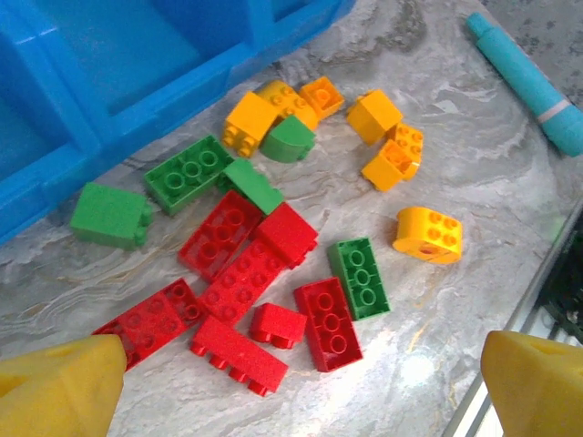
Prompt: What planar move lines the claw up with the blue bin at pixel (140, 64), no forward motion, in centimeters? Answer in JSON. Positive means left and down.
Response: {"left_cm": 13.9, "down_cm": -6.0}

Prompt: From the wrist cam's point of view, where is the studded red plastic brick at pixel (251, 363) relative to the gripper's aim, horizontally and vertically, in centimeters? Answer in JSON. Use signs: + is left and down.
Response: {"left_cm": 3.1, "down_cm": 11.2}

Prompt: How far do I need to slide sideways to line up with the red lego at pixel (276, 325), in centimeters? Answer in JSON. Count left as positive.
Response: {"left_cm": 1.6}

